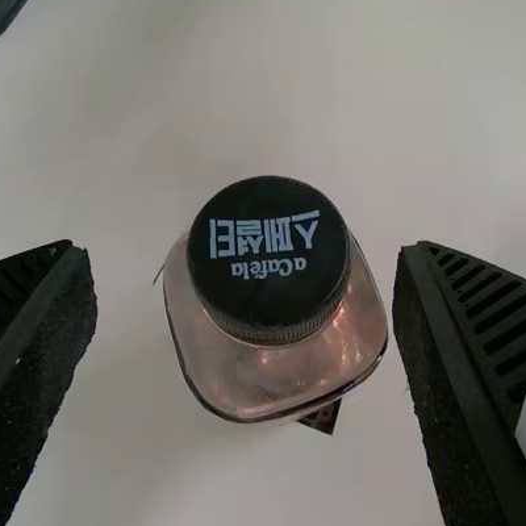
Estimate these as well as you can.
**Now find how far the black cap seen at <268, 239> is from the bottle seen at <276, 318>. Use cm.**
roughly 1.9 cm

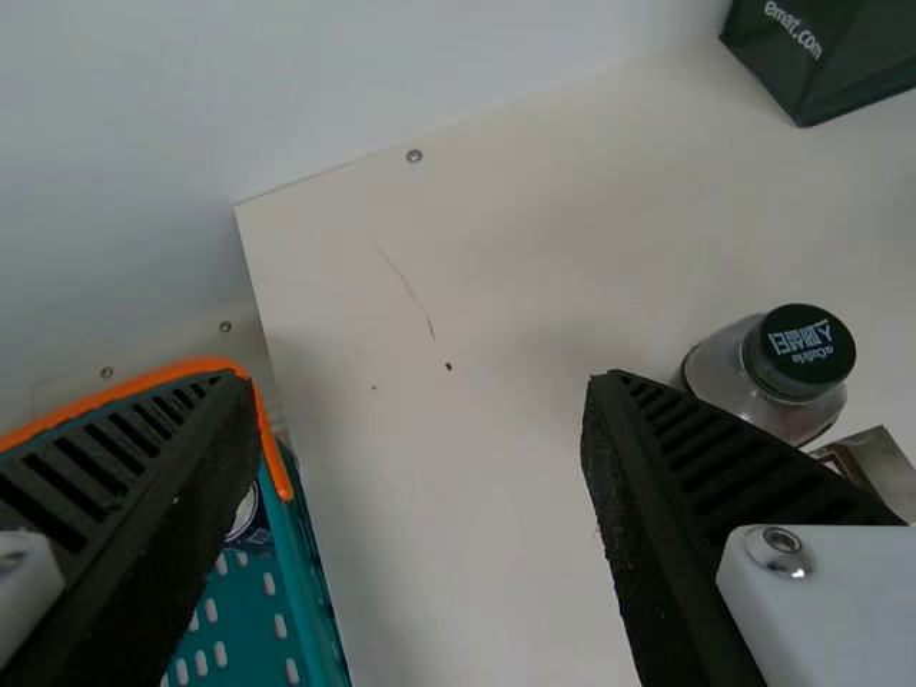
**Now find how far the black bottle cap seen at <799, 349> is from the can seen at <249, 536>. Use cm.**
roughly 35.0 cm

